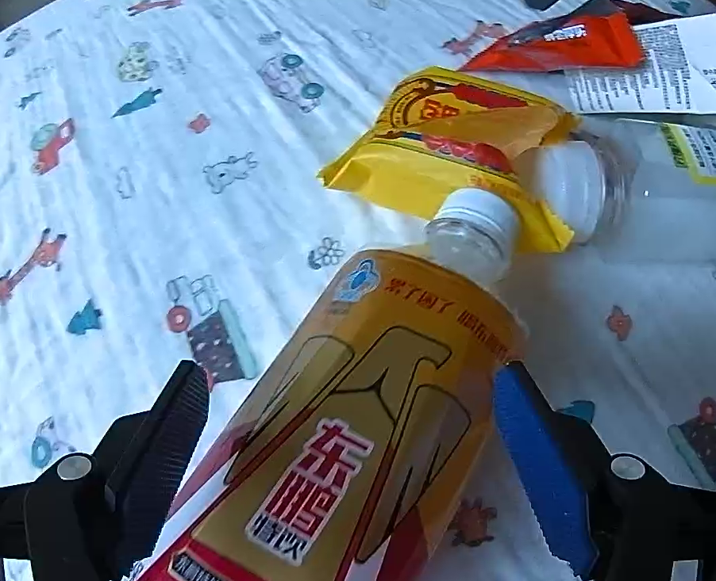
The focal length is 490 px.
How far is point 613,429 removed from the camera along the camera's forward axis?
0.163 m

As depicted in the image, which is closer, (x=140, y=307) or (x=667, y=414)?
(x=667, y=414)

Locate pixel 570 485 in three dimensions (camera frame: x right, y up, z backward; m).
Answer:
(0.037, -0.035, -0.076)

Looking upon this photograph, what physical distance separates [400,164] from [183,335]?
108 mm

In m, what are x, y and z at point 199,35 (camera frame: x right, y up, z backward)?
(-0.105, 0.167, -0.279)

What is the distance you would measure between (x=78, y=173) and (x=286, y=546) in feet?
0.741

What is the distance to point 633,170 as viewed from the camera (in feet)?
0.510

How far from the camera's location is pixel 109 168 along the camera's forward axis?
23.1 centimetres

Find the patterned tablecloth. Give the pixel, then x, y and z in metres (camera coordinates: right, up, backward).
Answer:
[71,142], at (-0.170, 0.084, -0.244)

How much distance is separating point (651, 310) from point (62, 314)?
0.853 ft

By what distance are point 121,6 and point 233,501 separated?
381 mm

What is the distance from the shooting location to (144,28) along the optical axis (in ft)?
0.956

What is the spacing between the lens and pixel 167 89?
0.841 ft

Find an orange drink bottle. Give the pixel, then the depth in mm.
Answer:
[348, 445], 108 mm

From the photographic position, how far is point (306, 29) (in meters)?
0.274

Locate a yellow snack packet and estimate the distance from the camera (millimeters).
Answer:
(452, 142), 167 millimeters

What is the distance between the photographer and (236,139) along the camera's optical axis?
0.235 meters

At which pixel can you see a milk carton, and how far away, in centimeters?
[682,63], 15.1 centimeters

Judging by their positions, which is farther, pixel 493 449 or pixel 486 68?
pixel 486 68

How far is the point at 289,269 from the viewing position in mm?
200

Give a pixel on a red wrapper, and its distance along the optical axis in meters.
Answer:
(563,39), 0.177 meters

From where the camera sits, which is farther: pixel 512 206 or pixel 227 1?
pixel 227 1

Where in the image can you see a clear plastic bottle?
(706,181)
